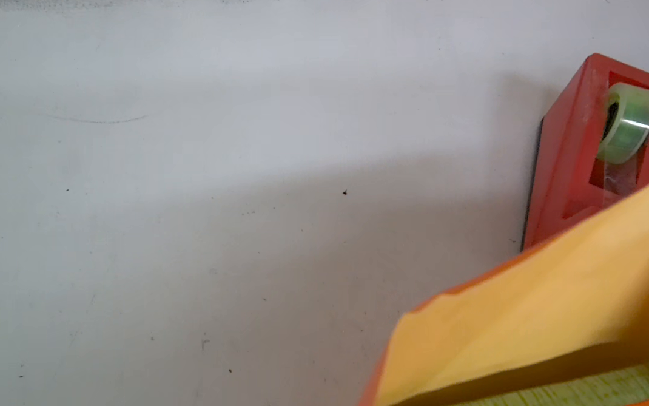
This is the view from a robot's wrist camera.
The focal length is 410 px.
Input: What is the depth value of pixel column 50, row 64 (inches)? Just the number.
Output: 13.4
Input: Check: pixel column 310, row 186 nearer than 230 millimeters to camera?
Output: no
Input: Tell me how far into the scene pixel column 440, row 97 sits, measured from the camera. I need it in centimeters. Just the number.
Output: 35.5
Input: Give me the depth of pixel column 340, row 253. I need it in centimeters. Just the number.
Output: 27.0
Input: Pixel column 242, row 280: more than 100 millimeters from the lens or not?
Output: yes
